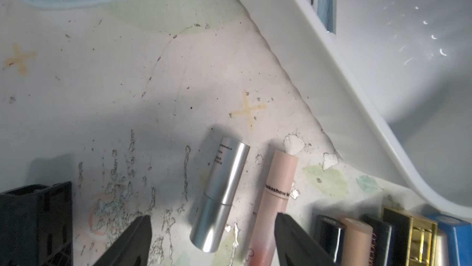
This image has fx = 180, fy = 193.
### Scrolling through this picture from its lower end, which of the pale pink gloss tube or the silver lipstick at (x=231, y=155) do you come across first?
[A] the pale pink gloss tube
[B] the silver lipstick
A

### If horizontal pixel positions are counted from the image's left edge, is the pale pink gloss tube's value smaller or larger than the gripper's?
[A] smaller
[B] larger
B

